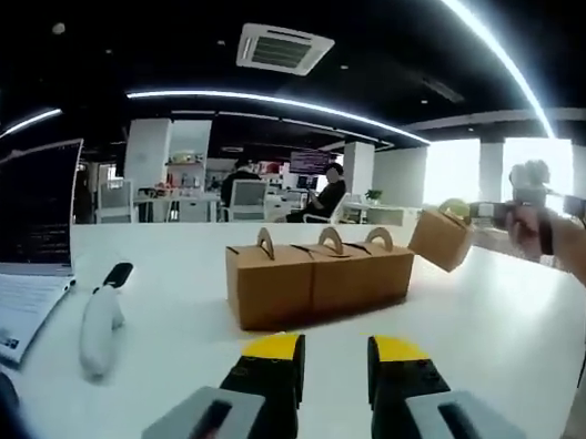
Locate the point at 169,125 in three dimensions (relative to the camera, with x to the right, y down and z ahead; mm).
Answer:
(-2625, -1922, 4106)

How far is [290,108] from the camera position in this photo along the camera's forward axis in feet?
14.27

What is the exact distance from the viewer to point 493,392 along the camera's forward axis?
11.3 centimetres

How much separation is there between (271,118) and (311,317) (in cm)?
515.8

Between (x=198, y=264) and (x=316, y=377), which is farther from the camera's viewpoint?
(x=198, y=264)

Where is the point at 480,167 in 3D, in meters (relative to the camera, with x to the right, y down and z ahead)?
(3.625, -1.096, 3.478)

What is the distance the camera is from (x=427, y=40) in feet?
5.37

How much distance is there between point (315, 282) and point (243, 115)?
206.06 inches

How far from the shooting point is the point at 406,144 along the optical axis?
5.00 metres

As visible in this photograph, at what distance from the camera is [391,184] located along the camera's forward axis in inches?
215.89

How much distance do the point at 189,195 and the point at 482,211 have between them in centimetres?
337.9

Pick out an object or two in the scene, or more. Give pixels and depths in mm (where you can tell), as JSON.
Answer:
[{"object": "laptop", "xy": [27, 244]}, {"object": "white table", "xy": [491, 333], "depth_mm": 211}]

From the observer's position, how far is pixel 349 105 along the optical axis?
12.944 ft

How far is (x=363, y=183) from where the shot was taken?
5.58m

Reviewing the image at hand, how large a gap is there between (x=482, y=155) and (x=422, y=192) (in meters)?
1.66

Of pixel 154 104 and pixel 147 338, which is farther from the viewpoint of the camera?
pixel 154 104

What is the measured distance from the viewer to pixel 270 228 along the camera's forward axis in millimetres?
984

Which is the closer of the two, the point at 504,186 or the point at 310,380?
the point at 310,380
